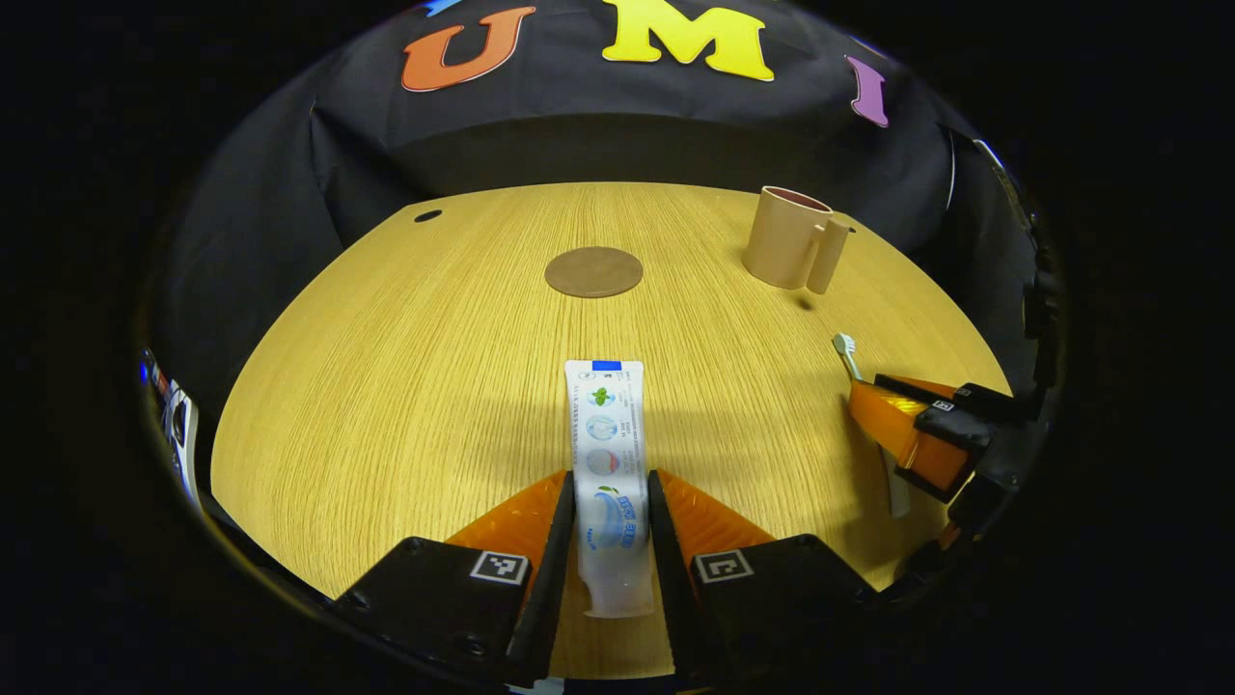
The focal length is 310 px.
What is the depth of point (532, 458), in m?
0.162
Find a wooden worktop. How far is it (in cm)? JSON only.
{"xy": [406, 386], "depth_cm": 19.0}
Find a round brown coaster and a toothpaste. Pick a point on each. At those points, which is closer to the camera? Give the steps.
Round brown coaster: at (594, 271), depth ~ 28.3 cm
Toothpaste: at (608, 462), depth ~ 12.8 cm
Depths: 12.8 < 28.3
Closer to the camera: toothpaste
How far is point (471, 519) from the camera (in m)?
0.133
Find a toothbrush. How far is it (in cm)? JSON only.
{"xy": [846, 355], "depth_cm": 20.8}
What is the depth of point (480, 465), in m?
0.156
